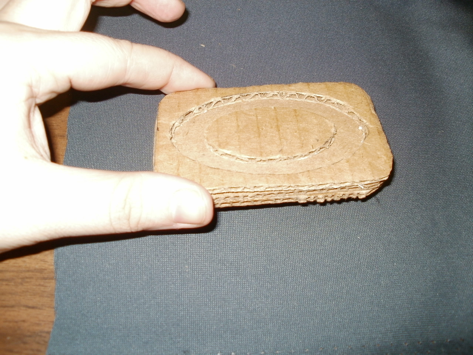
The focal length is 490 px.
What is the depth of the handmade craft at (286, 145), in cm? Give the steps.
Opposite edges: (153, 162), (390, 148)
True size: about 9.5 cm
Size in pixels = sqrt((390 - 153)^2 + (162 - 148)^2) = 237 px
Distance from the camera = focal length * true size / size in pixels = 490 * 9.5 / 237 = 19.6 cm
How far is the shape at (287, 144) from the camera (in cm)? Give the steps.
Opposite edges: (153, 157), (389, 145)
True size: about 9.5 cm
Size in pixels = sqrt((389 - 153)^2 + (157 - 145)^2) = 236 px
Distance from the camera = focal length * true size / size in pixels = 490 * 9.5 / 236 = 19.7 cm
